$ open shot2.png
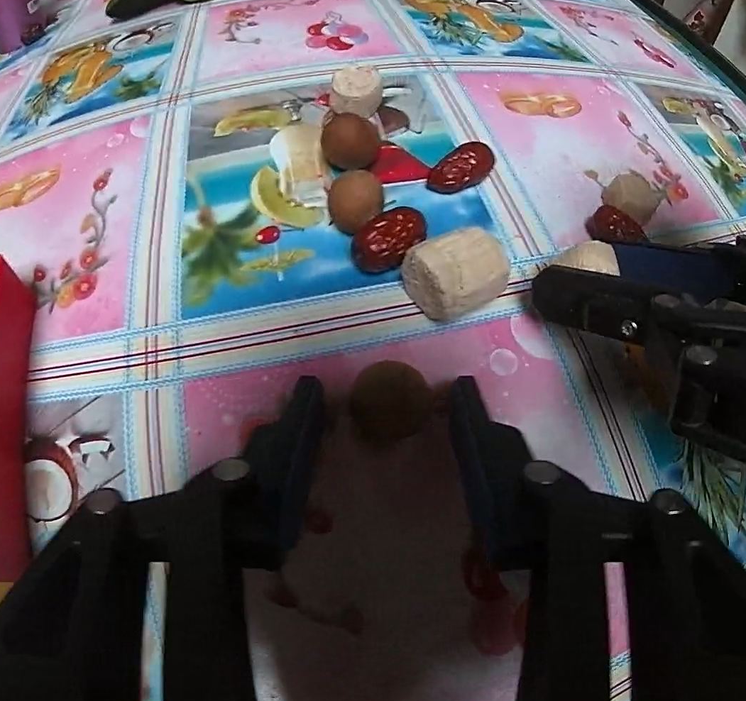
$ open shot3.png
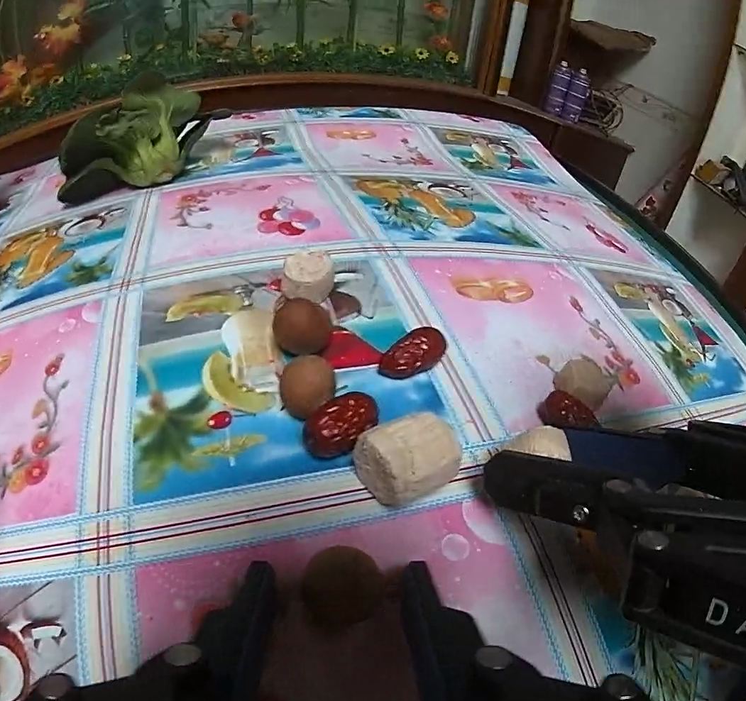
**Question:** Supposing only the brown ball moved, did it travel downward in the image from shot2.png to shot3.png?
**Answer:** yes

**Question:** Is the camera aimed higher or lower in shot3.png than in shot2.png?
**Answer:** higher

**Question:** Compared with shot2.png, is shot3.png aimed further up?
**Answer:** yes

